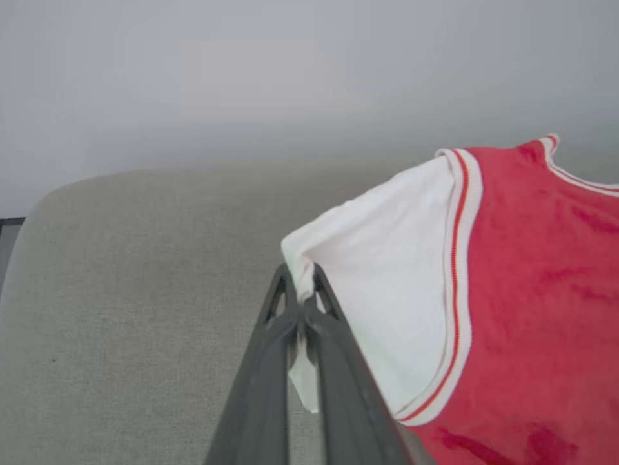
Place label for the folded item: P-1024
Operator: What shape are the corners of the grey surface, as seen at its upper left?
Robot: Rounded
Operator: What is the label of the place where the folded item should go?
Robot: The folded item should go to the place labelled P-1024.
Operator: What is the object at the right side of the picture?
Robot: A piece of clothing
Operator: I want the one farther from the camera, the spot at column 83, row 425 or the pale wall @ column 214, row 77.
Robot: the pale wall @ column 214, row 77
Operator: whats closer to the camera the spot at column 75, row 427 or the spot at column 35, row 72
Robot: The closer one is the spot at column 75, row 427.
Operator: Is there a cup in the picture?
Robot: No, there is no cup in view.
